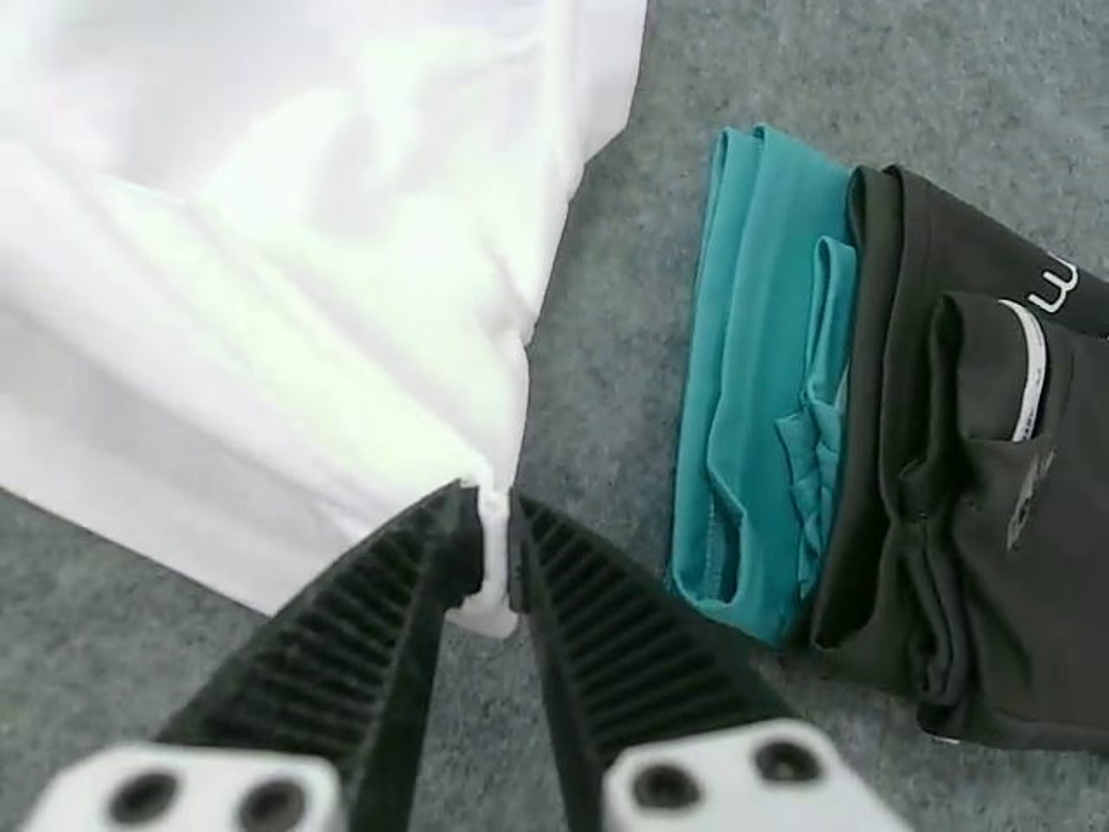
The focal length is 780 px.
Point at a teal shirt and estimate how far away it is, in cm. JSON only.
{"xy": [763, 364], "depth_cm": 22.4}
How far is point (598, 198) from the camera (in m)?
0.22
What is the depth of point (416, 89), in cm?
19.2
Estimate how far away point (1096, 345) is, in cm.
24.8
